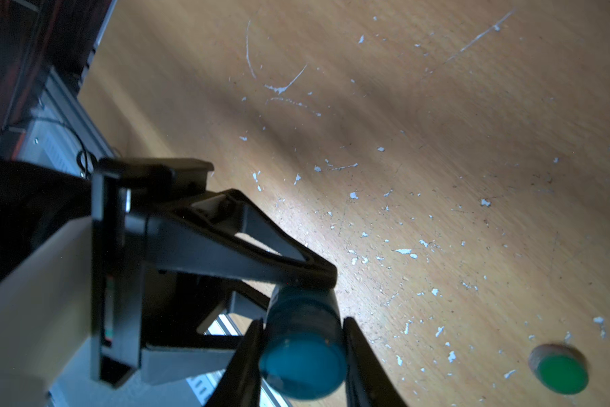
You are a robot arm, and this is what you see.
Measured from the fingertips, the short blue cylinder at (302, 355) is 0.018 m away.
